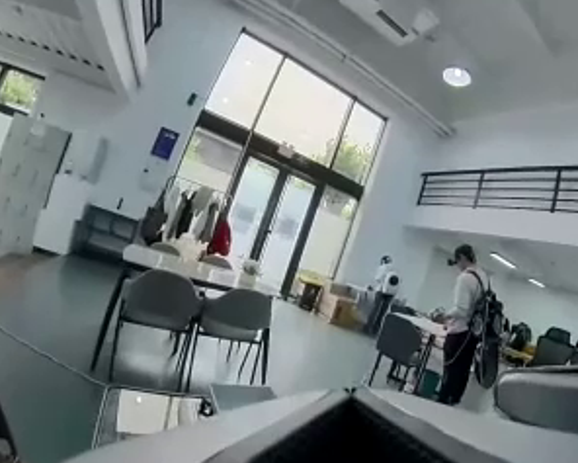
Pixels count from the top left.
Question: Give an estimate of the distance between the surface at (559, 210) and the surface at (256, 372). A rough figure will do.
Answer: 15 feet

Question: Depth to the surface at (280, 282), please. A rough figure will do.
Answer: 18 feet

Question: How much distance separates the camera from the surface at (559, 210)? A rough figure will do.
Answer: 11 feet

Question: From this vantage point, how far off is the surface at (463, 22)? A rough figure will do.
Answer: 13 feet

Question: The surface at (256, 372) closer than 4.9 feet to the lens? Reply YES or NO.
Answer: NO

